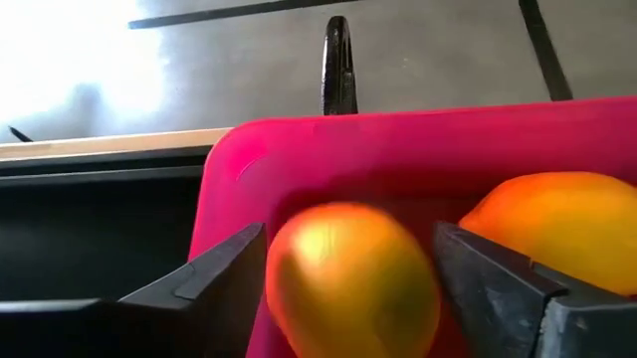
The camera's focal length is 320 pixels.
nearer the camera? the yellow-orange fruit at column 350, row 278 or the point at column 387, row 199
Answer:
The yellow-orange fruit at column 350, row 278.
The point at column 246, row 34 — depth, in meters?
Answer:
1.54 meters.
Which would the camera see as farther away: the point at column 309, row 338 or the point at column 37, row 58?
Answer:
The point at column 37, row 58.
Compute the norm of the vector from the point at column 368, row 23 to the yellow-orange fruit at column 350, row 278. In meters, please.
Answer:
1.53 meters.
Say the depth of the point at column 38, row 49. In meters, please.
Answer:
1.76 meters.
Report the depth value at the point at column 89, row 102. In meters, please.
Answer:
1.52 meters.
camera to the point at column 368, row 23 distance pls
In meters, please.
Answer:
1.43 meters.
Quick check: how far is the point at column 38, row 49 from the point at column 37, row 58, in meters?
Answer:
0.07 meters.
